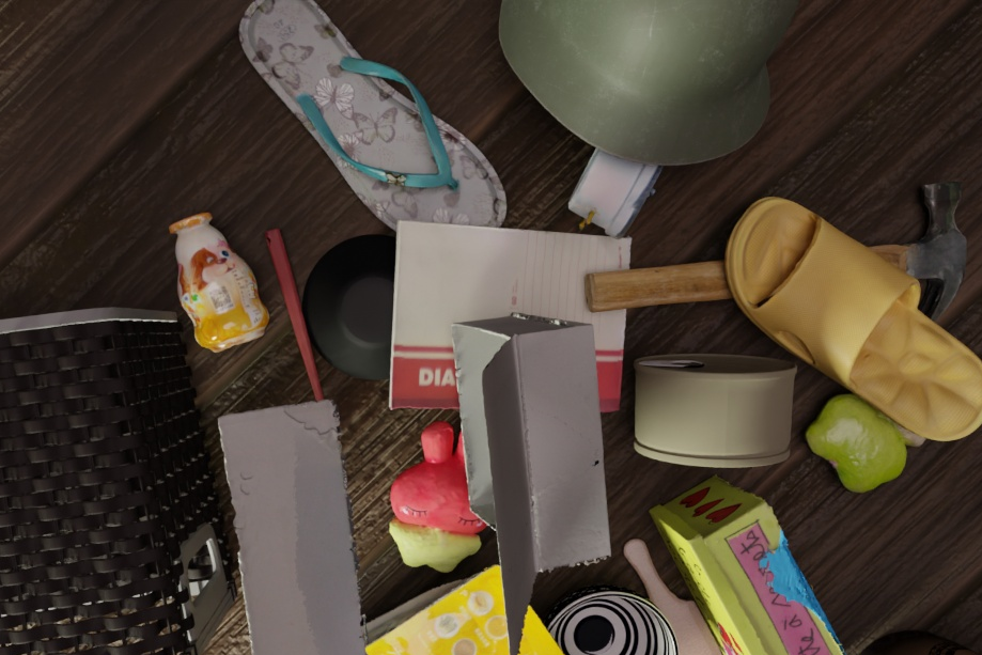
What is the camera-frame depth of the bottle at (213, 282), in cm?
79.5
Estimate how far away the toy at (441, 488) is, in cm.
83.7
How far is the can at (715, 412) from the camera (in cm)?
80.1
